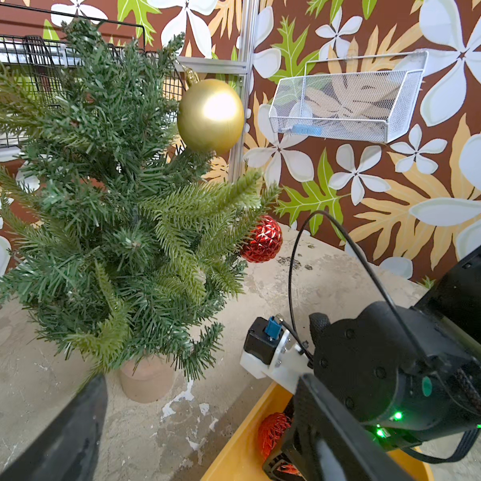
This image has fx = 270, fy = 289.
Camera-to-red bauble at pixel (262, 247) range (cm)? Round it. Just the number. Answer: 30
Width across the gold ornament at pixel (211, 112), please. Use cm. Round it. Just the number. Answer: 5
